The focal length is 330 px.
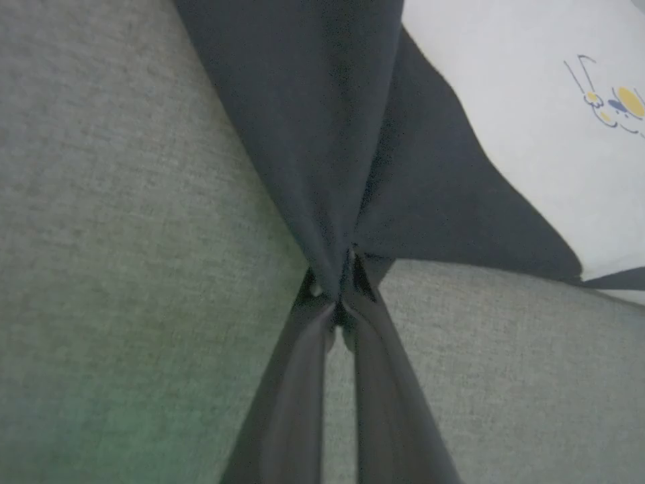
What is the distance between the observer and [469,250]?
0.511ft

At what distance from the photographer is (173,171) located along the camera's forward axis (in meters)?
0.106

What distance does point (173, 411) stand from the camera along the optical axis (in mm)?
103

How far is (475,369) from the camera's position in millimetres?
147

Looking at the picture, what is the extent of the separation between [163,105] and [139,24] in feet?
0.098

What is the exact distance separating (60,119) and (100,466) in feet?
0.339

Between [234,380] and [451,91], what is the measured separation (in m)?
0.168

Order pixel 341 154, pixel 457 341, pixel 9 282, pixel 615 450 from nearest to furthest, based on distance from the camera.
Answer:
pixel 9 282
pixel 341 154
pixel 457 341
pixel 615 450

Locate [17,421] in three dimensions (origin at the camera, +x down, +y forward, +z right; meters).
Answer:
(0.049, 0.088, -0.083)

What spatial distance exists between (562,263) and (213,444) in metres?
0.189

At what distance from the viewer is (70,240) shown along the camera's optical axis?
9.5 cm

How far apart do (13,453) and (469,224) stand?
0.605 ft

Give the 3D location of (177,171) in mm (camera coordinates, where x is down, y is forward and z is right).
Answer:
(-23, 107, -47)

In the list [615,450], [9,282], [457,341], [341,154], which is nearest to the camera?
[9,282]

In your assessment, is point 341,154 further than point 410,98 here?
No

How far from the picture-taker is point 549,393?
6.46 inches

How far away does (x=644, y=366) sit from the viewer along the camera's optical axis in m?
0.200

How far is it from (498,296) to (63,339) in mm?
169

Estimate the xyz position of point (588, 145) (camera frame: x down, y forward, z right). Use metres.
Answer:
(-0.062, 0.203, 0.170)

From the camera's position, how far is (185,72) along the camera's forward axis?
11.1 centimetres

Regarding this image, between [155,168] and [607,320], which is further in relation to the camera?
[607,320]

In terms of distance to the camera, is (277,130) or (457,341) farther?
(457,341)

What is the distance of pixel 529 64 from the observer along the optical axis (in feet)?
0.638
